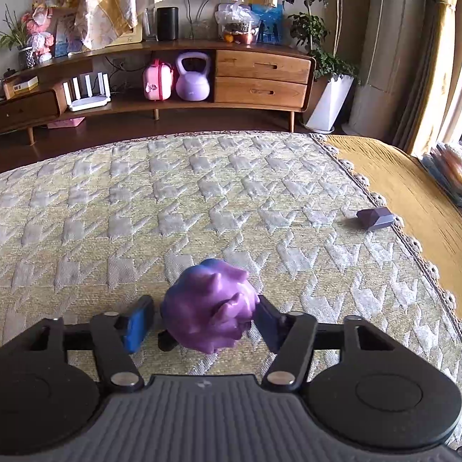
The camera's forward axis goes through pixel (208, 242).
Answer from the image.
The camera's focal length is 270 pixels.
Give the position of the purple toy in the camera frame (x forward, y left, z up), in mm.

(118, -3, -32)

